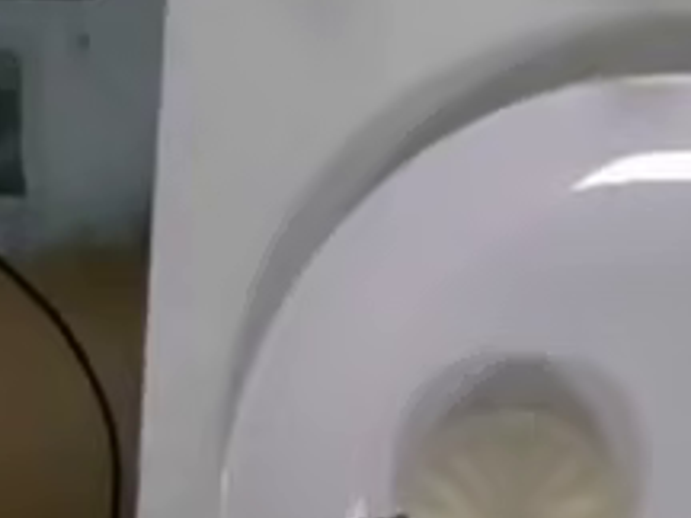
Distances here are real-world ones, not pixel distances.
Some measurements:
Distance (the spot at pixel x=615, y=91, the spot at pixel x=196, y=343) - 7 inches
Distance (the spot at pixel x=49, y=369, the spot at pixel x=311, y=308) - 36 inches
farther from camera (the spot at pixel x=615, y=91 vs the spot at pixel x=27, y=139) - the spot at pixel x=27, y=139
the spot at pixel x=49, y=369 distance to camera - 48 inches
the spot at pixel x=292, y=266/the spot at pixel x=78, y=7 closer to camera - the spot at pixel x=292, y=266
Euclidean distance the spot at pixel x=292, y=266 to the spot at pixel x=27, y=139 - 25 inches
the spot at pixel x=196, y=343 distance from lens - 16 inches
